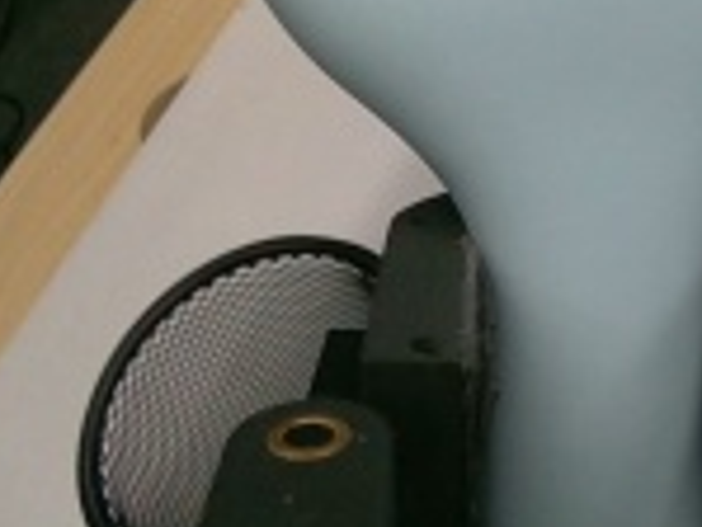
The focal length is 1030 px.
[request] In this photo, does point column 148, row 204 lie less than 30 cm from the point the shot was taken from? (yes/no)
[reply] no
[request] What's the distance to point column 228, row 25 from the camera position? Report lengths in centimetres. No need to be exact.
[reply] 49 cm
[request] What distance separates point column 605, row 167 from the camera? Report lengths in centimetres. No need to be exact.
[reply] 9 cm
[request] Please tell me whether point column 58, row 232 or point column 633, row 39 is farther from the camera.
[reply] point column 58, row 232
